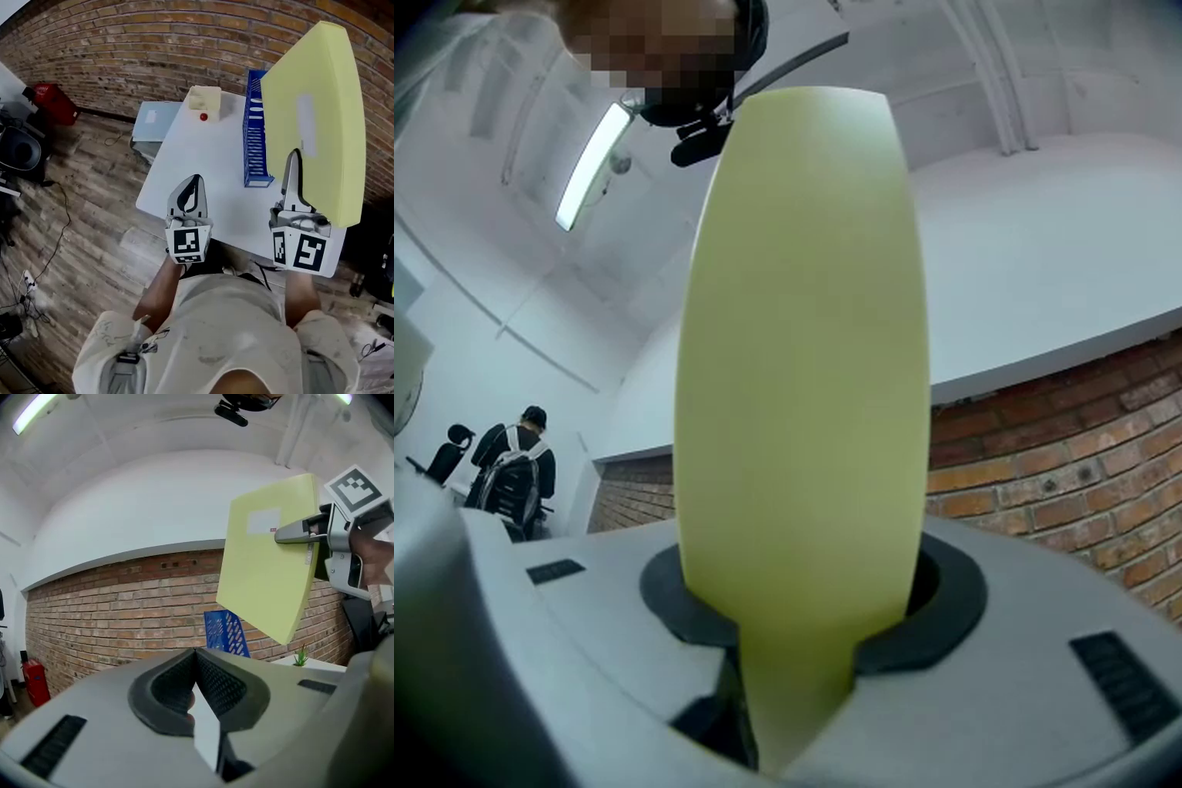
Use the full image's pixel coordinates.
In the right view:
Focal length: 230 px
Input: Which has the lower depth value, the folder near (801,355) or the spot at (622,381)?
1: the folder near (801,355)
2: the spot at (622,381)
Output: 1
Input: Which has the lower depth value, the spot at (608,290) or the spot at (630,214)?
1: the spot at (608,290)
2: the spot at (630,214)
Output: 2
Input: Which has the lower depth value, the spot at (612,305) or the spot at (664,223)?
1: the spot at (664,223)
2: the spot at (612,305)
Output: 1
Input: Which has the lower depth value, the spot at (1018,513) or the spot at (960,272)?
1: the spot at (1018,513)
2: the spot at (960,272)
Output: 1
